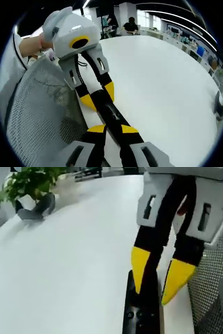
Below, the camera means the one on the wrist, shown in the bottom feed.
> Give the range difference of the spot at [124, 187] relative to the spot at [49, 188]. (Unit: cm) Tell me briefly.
By about 19 cm.
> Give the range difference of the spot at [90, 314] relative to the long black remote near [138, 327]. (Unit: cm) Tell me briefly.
By about 3 cm.
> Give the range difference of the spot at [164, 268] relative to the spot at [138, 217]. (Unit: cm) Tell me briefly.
By about 5 cm.
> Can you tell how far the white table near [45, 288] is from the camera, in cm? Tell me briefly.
Close to 21 cm.
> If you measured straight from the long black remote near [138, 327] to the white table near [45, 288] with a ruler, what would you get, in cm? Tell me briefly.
Roughly 17 cm.
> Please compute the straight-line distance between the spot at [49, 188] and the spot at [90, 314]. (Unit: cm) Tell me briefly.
The distance is about 55 cm.
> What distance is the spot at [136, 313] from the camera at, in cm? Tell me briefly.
The camera is 14 cm from the spot at [136, 313].
